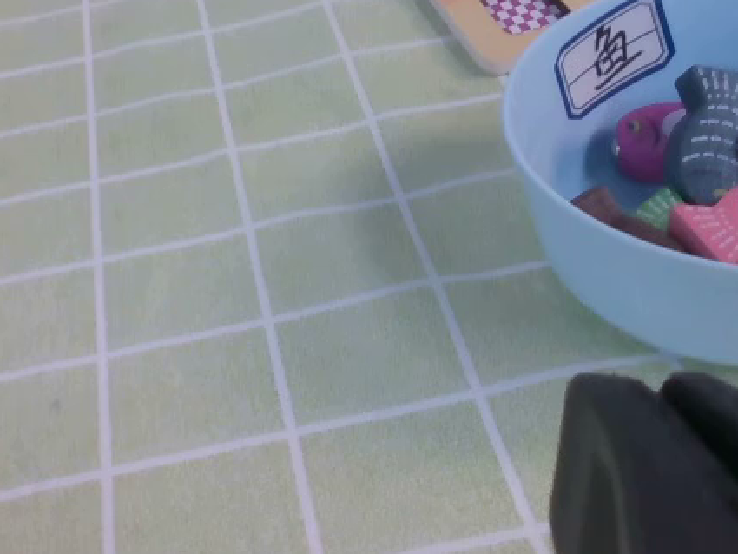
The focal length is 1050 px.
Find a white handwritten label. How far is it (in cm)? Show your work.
Location: (625, 44)
Endpoints: (562, 85), (666, 20)
Size in pixels = √((666 - 562)² + (85 - 20)²) = 123 px
True size ≈ 3.7 cm
Distance = focal length · true size / size in pixels = 1050 · 3.7 / 123 = 31.6 cm
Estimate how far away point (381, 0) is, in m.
0.42
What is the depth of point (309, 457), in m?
0.27
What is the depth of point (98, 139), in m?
0.38
